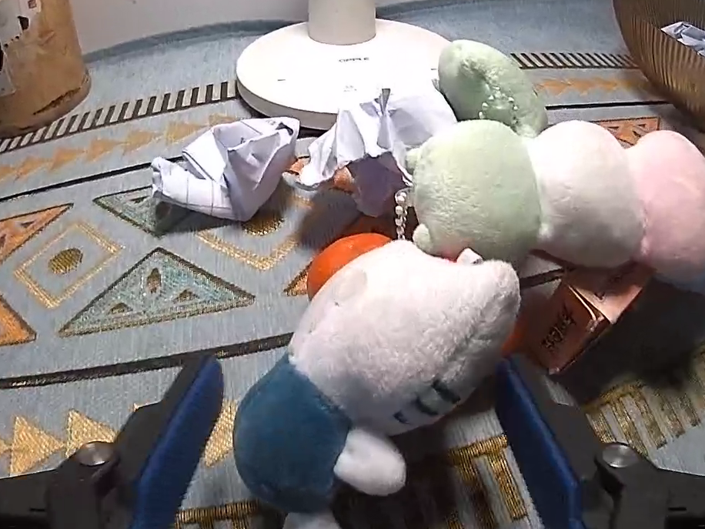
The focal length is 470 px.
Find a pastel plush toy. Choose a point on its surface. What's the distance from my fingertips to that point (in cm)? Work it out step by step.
Where the fingertips would meet: at (354, 360), depth ≈ 13.1 cm
Pastel plush toy: at (404, 332), depth ≈ 9.6 cm
Forward = object depth − fingertip depth = 9.6 − 13.1 = -3.5 cm
Right of the fingertips ≈ 1.0 cm
Down from the fingertips ≈ -1.5 cm
Total distance = √(forward² + right² + down²) = √((-3.5)² + 1.0² + (-1.5)²) = 3.9 cm
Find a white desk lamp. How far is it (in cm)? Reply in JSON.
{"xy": [302, 71], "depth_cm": 29.4}
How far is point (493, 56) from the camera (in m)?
0.157
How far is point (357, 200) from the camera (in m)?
0.215
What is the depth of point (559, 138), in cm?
13.8
